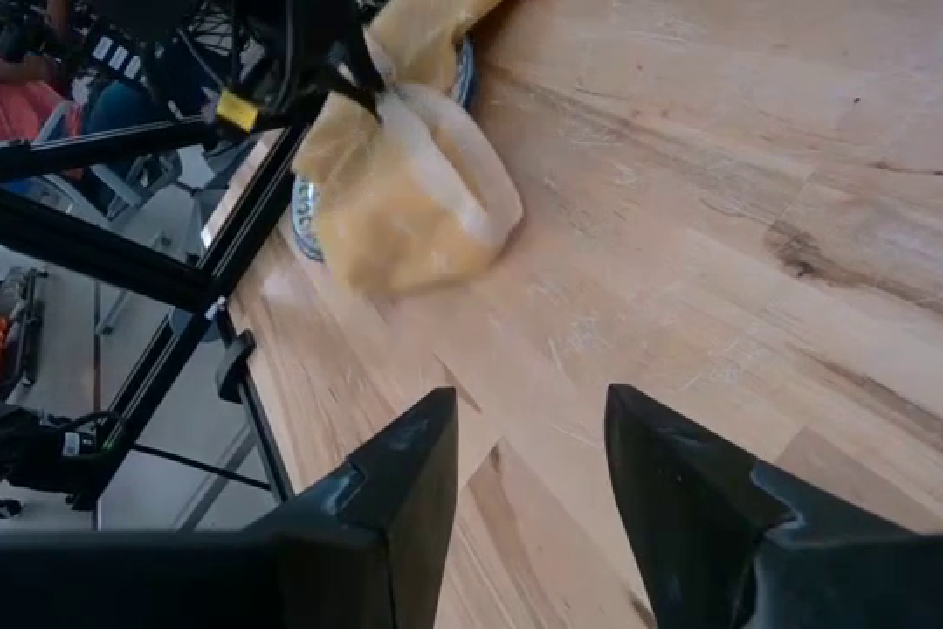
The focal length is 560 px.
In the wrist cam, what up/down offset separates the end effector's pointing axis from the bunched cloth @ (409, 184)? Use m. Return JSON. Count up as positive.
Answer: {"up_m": 0.010}
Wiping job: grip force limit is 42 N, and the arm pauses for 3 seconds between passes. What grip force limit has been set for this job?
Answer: The grip force limit is set to 42 N.
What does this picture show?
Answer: It shows a robot workspace where a yellow cloth is bunched over a dish on a wooden table, seen from just behind a pair of black gripper fingers.
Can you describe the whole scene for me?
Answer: A yellow cloth with a pale stripe hangs over a patterned dish near the edge of a light wooden tabletop, with a dark gripper-like device above it. Two black gripper fingers reach in from the bottom of the view. Beyond the table's edge there are black metal frame bars, a grey floor and some cluttered equipment.
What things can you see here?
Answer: Yellow cloth, patterned dish, wooden table, black gripper fingers, black metal frame, cables
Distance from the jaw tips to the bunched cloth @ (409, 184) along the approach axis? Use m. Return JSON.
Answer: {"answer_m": 0.243}
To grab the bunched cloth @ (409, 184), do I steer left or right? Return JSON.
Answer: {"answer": "left"}
